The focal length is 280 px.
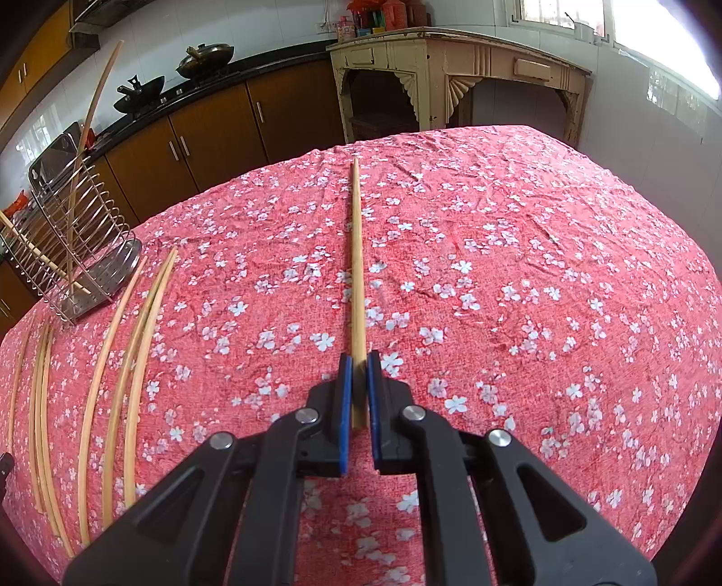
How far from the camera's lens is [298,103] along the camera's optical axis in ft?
3.415

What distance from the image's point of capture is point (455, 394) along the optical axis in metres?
0.115

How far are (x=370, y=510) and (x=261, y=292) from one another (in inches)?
5.45

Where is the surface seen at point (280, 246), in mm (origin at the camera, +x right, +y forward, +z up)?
(-59, 198, 35)

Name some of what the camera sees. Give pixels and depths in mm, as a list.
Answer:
- floral tablecloth (518, 270): 159 mm

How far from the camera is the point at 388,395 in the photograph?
0.302 feet

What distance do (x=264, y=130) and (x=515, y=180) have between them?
121.7cm

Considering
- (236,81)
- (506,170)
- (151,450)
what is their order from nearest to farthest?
(151,450), (506,170), (236,81)

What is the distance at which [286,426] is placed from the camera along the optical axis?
72 millimetres

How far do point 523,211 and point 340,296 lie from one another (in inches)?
6.84

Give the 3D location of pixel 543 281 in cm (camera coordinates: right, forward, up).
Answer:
(11.8, 15.1, 0.8)

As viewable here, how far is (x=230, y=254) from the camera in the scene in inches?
7.82

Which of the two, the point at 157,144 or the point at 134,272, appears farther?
the point at 157,144

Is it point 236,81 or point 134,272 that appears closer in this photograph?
point 134,272

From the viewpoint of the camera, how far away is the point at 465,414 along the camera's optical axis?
109 millimetres

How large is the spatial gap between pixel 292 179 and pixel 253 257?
122 mm

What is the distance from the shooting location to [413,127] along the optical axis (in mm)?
889

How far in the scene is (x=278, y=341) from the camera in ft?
0.471
